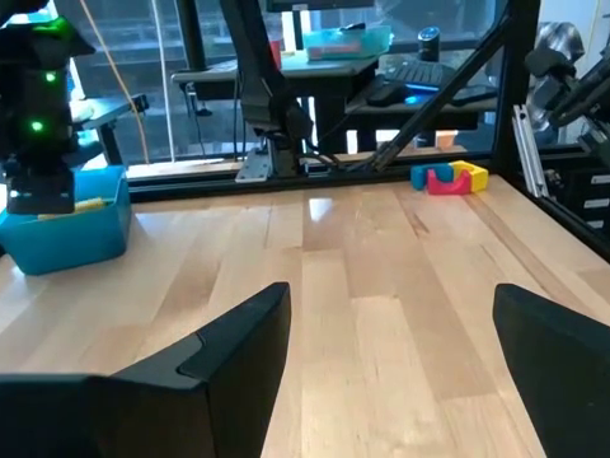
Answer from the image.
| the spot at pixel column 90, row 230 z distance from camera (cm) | 49.9 |
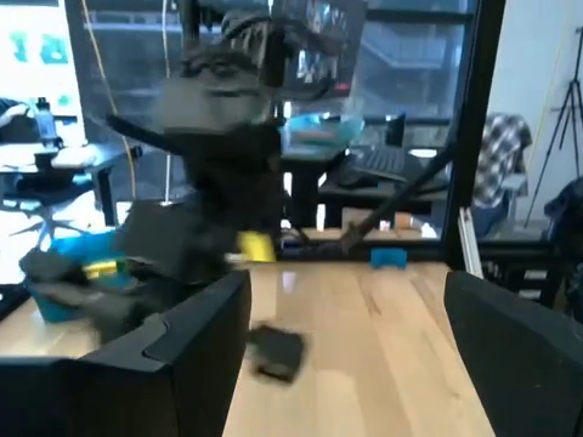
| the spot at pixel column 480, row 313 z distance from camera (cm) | 8.6 |
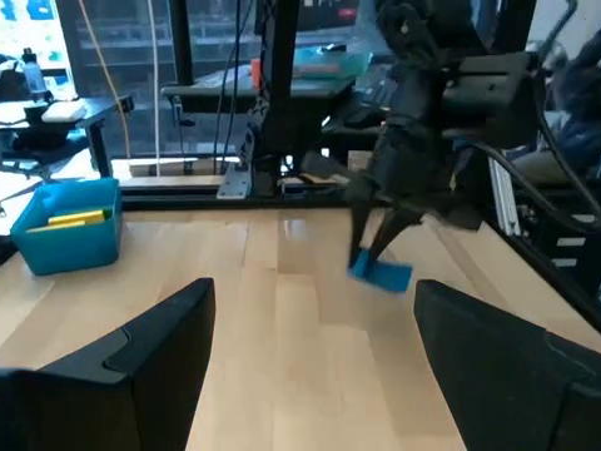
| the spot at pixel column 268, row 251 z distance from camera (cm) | 56.9 |
